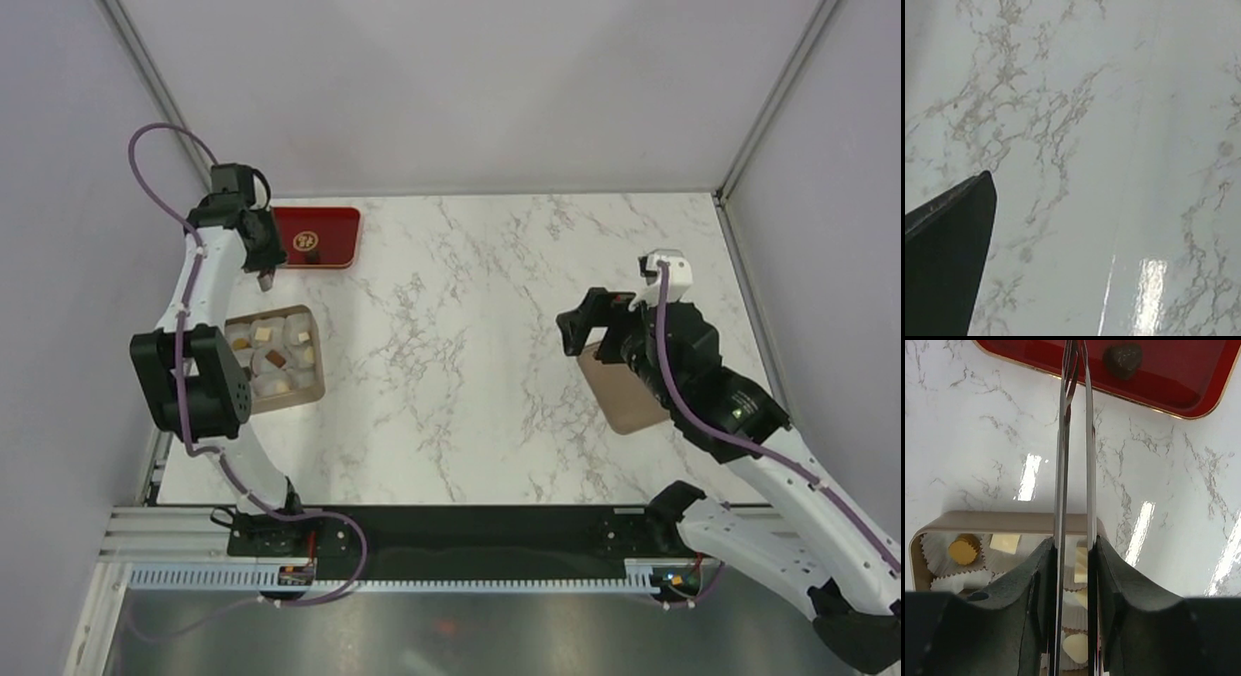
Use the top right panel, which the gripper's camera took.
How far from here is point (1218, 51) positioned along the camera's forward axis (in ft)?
1.44

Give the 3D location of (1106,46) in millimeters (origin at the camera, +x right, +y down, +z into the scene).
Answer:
(31, -114, 491)

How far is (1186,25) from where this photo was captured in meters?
0.46

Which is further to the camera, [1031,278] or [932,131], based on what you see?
[932,131]

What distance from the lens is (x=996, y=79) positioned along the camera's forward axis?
539mm

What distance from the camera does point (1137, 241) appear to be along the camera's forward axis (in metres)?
0.43

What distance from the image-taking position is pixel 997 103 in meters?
0.53

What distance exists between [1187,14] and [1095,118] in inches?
4.97

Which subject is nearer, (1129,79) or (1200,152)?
(1200,152)

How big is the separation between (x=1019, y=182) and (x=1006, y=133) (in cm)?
5.2

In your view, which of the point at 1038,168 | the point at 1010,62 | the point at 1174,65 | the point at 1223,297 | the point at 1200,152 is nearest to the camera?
the point at 1223,297

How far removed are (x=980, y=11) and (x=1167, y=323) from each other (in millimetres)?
372

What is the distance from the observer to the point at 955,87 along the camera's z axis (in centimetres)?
56.0

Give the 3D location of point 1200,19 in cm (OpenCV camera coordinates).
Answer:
(11.4, -13.2, 45.3)

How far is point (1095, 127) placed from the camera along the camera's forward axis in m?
0.47

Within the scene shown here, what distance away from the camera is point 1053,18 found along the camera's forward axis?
527 millimetres

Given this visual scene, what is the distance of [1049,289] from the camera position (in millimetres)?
458

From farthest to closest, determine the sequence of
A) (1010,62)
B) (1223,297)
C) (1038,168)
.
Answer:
(1010,62), (1038,168), (1223,297)

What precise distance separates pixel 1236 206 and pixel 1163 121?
9.7cm

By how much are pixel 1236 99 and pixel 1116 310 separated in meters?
0.20

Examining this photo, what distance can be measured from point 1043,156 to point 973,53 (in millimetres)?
151

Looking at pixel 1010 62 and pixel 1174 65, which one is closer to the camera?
pixel 1174 65

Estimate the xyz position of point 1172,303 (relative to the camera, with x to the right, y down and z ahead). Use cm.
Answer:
(7.6, 10.3, 40.8)
